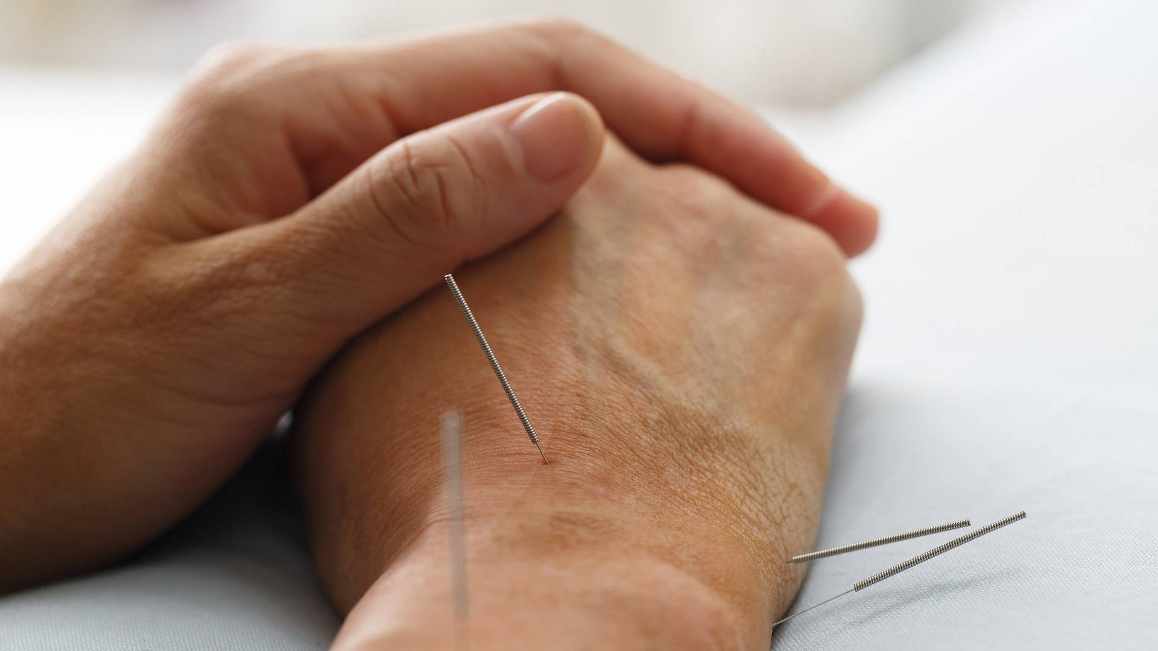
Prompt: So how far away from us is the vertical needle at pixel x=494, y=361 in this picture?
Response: The vertical needle at pixel x=494, y=361 sits about 16.4 cm away.

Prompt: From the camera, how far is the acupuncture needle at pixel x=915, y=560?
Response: About 16.8 cm from the camera.

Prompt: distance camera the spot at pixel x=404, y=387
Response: About 18.3 cm.

